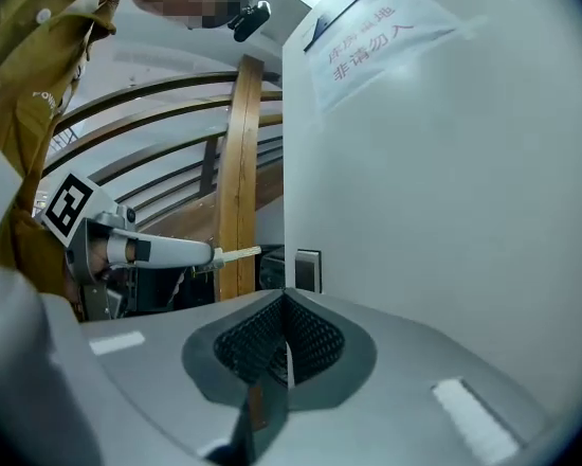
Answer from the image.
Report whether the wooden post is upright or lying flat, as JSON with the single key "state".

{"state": "upright"}

I want to know how far the lock plate @ x=309, y=271 is from point x=395, y=197. Tell me briefly.

Straight line: 209 millimetres.

What's the camera depth reading for point x=206, y=199? Tell me briefly.

Close to 714 millimetres.

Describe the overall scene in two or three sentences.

A grey gripper with dark textured pads fills the bottom of the view, facing a large plain white panel on the right. On the left, someone in mustard-brown clothing is next to a device with a black-and-white square marker. Behind them are a wooden post and curved slats.

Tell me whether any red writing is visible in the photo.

Yes, there is red writing on a sheet near the top of the white panel.

camera to point x=395, y=197 distance pls
Tell me briefly.

Its depth is about 188 millimetres.

How far away does point x=385, y=203 sit from the point where this was shot? Tell me briefly.

Its depth is about 200 millimetres.

